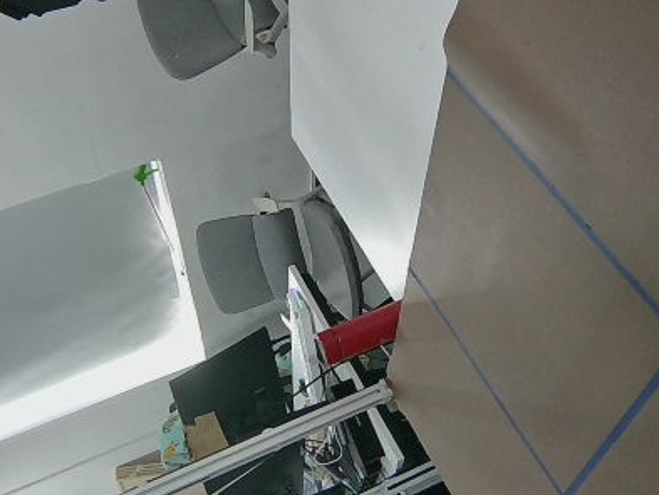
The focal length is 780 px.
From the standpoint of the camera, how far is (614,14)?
623 mm

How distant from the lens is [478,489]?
128.8 centimetres

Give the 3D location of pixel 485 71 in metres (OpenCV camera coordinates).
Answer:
(0.166, -0.188, 0.824)

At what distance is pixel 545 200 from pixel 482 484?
62.4 centimetres

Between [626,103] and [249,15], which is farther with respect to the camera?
[249,15]

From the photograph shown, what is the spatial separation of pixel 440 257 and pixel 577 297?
0.308 m

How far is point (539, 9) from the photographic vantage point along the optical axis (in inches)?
27.82

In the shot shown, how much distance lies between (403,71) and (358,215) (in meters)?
0.479

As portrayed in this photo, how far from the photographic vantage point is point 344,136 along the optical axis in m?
1.573

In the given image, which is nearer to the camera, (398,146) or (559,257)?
(559,257)

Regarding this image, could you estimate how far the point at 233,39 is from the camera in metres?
2.605

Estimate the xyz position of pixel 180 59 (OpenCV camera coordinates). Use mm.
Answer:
(-485, -611, 2493)

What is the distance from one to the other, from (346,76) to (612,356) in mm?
827

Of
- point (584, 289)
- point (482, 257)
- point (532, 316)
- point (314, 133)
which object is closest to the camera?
point (584, 289)

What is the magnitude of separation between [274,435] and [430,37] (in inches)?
30.35

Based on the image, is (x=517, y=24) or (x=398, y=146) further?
(x=398, y=146)

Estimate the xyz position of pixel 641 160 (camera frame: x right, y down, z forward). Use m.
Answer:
(0.263, -0.074, 0.656)

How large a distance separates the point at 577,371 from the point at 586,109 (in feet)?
1.039

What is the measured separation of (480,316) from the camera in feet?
3.449

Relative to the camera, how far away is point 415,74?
3.959 feet

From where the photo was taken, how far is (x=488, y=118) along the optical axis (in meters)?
0.855

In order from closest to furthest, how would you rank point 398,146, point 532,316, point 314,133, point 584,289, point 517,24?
1. point 517,24
2. point 584,289
3. point 532,316
4. point 398,146
5. point 314,133

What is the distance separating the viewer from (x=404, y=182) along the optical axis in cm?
137.9
